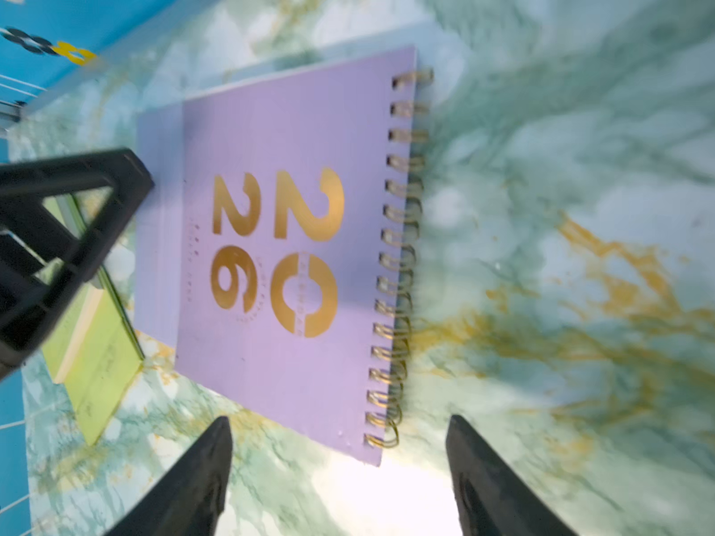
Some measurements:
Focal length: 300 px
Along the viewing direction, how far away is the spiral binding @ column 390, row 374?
127 mm
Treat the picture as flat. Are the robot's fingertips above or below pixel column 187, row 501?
above
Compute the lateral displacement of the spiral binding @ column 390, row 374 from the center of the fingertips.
right by 24 mm
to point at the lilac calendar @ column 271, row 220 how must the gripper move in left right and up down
left by 31 mm, up by 39 mm
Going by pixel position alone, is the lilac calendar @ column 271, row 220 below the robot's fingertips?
no
